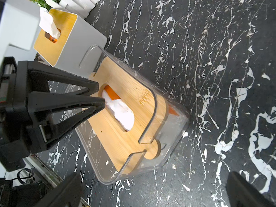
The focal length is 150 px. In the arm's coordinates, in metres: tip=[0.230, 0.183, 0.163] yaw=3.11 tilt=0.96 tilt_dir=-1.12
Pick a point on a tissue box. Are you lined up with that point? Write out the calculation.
Tissue box: pixel (116, 140)
Going straight down, the gripper lands at: (216, 165)
Gap right in the picture: about -0.116 m
Gap up in the picture: about 0.028 m
Picture right, in the arm's axes = (cos(yaw), sin(yaw)) = (cos(3.11), sin(3.11)) = (-1.000, 0.032)
Picture up, in the arm's axes = (-sin(yaw), cos(yaw)) = (-0.032, -1.000)
Move = gap right * picture right + gap up * picture up = -0.116 * (-1.000, 0.032) + 0.028 * (-0.032, -1.000) = (0.115, -0.032) m
New position = tip + move = (0.230, 0.183) + (0.115, -0.032) = (0.345, 0.151) m
Distance to move = sqrt(0.115^2 + (-0.032)^2) = 0.119 m
Lined up (within 0.02 m)? 0.119 >= 0.02, so no
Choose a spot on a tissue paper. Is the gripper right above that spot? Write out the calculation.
Tissue paper: pixel (122, 114)
Going straight down, the gripper lands at: (216, 165)
Gap right in the picture: about -0.104 m
Gap up in the picture: about 0.063 m
Picture right, in the arm's axes = (cos(yaw), sin(yaw)) = (cos(3.11), sin(3.11)) = (-1.000, 0.032)
Picture up, in the arm's axes = (-sin(yaw), cos(yaw)) = (-0.032, -1.000)
Move = gap right * picture right + gap up * picture up = -0.104 * (-1.000, 0.032) + 0.063 * (-0.032, -1.000) = (0.102, -0.066) m
New position = tip + move = (0.230, 0.183) + (0.102, -0.066) = (0.332, 0.117) m
Distance to move = sqrt(0.102^2 + (-0.066)^2) = 0.121 m
Lined up (within 0.02 m)? 0.121 >= 0.02, so no
